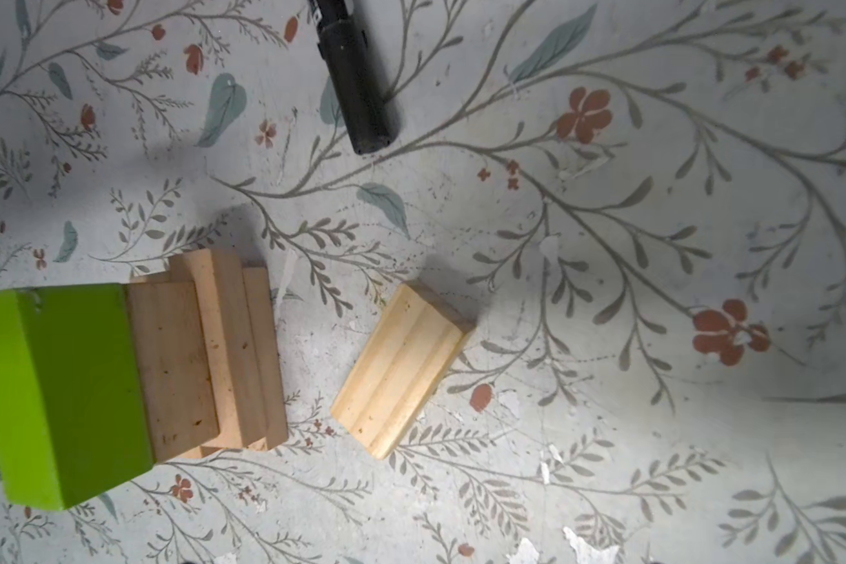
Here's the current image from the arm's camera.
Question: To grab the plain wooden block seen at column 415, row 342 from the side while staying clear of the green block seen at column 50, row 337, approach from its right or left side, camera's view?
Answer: Right.

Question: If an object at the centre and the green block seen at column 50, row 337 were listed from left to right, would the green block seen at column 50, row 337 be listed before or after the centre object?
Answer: Before.

